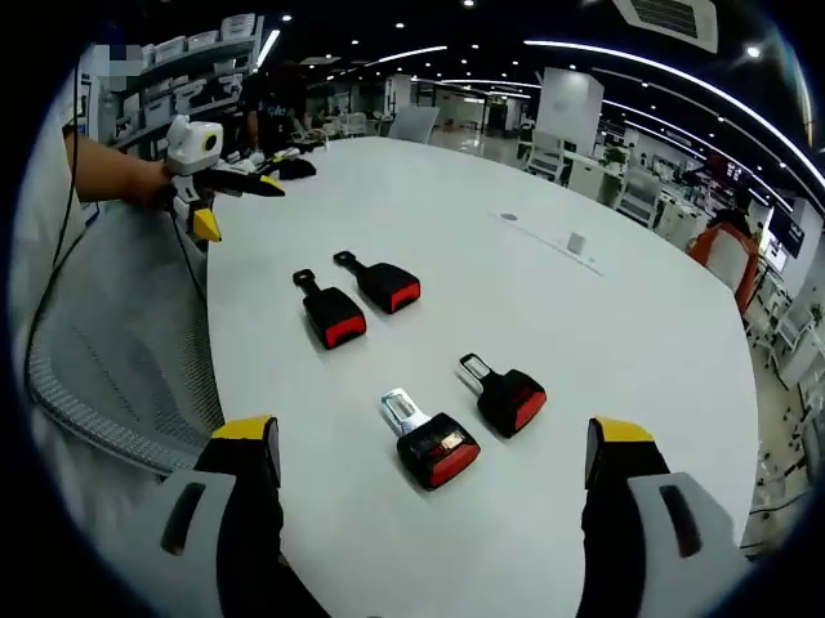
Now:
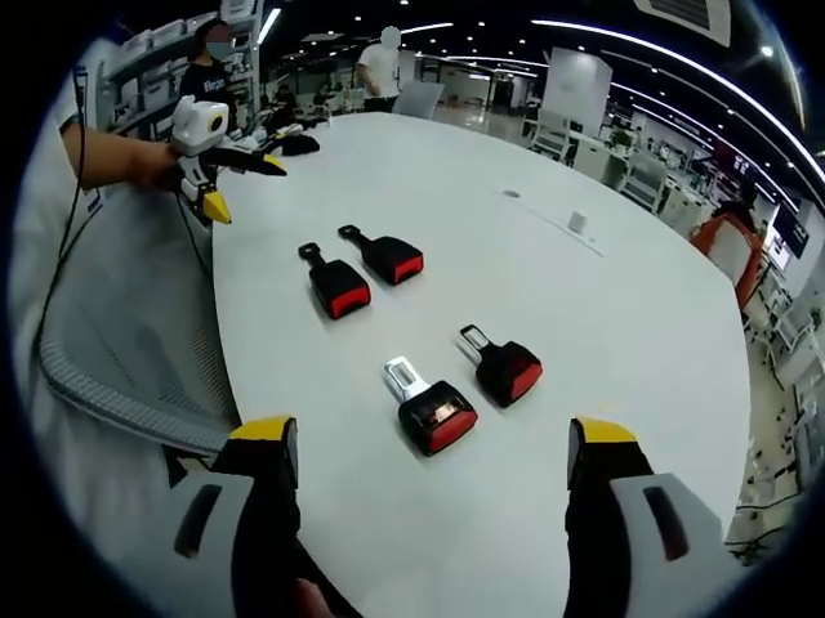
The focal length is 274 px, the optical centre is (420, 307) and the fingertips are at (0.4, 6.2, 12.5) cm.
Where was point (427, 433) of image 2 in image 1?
[428, 468]
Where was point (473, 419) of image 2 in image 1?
[475, 451]
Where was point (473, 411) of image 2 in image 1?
[475, 443]
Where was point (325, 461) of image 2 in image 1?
[322, 496]
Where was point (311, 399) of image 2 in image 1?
[307, 432]
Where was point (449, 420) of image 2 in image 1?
[450, 454]
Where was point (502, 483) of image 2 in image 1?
[508, 513]
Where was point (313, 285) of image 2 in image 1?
[308, 313]
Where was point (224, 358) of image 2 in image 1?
[216, 385]
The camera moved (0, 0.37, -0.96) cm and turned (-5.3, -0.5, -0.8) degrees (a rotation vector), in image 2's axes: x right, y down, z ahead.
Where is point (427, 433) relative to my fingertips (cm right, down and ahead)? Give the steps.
Same point in image 1: (428, 468)
Lens distortion: too large to triangulate
Estimated depth ~ 19.1 cm
Right of the camera ~ 0.5 cm
Down from the camera ~ 9.6 cm
From the fingertips = (right, down, depth) - fingertips = (0.5, 9.6, 19.1) - (0.4, 6.2, 12.5) = (0.1, 3.4, 6.6) cm
If I closed now, would that point be between the fingertips? no
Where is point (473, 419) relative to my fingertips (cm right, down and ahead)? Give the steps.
Same point in image 1: (475, 451)
Lens distortion: too large to triangulate
Estimated depth ~ 20.9 cm
Right of the camera ~ 4.4 cm
Down from the camera ~ 9.2 cm
From the fingertips = (right, down, depth) - fingertips = (4.4, 9.2, 20.9) - (0.4, 6.2, 12.5) = (4.0, 3.0, 8.4) cm
If I closed now, would that point be between the fingertips? no
